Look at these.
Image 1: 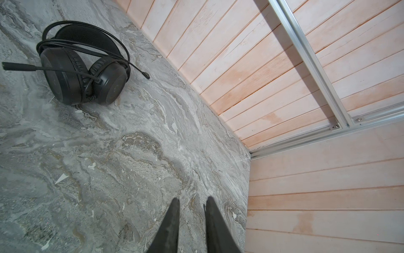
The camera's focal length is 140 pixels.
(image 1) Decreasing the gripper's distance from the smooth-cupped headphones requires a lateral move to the left.
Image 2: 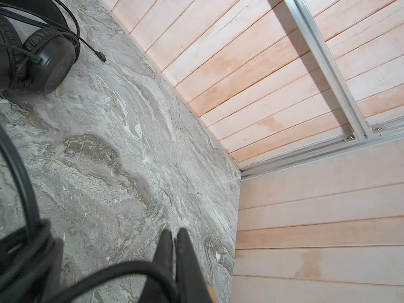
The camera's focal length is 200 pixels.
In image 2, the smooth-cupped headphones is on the left.
